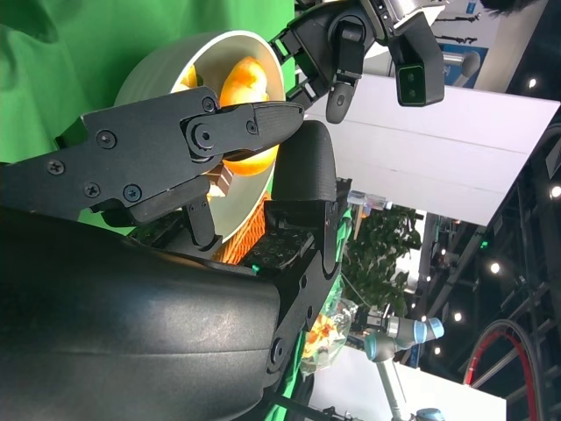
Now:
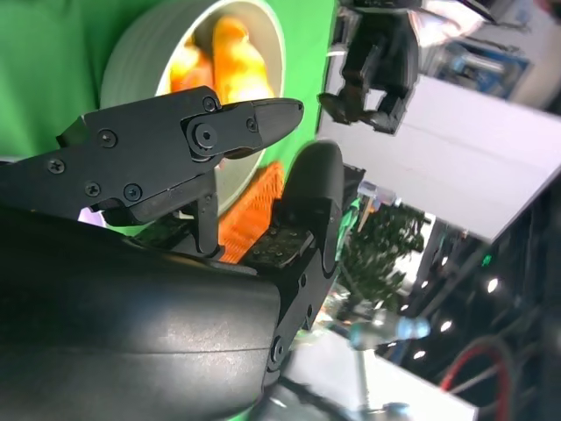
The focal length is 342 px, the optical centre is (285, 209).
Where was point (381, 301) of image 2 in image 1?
[389, 304]
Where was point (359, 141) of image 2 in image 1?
[342, 153]
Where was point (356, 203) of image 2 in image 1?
[348, 214]
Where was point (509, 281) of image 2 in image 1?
[510, 262]
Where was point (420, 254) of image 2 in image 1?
[418, 250]
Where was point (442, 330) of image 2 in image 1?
[453, 323]
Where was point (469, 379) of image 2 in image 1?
[490, 368]
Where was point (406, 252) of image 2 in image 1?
[404, 251]
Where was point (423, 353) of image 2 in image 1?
[439, 350]
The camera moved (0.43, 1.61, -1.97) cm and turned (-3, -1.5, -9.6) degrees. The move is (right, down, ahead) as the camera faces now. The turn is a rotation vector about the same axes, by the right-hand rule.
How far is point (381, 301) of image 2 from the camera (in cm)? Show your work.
Match in image 1: (389, 304)
Lens distortion: small
Corrected for the turn = (389, 304) rotated by (3, 1.5, 9.6) degrees = (381, 302)
Disparity in y = 302 − 301 = 1 px, too small to triangulate
Depth by eye ≈ 419.0 cm
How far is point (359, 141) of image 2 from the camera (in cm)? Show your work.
Match in image 1: (342, 153)
Lens distortion: small
Corrected for the turn = (342, 153) rotated by (3, 1.5, 9.6) degrees = (362, 145)
Disparity in y = 145 − 141 = 4 px, too small to triangulate
Depth by eye ≈ 285.4 cm
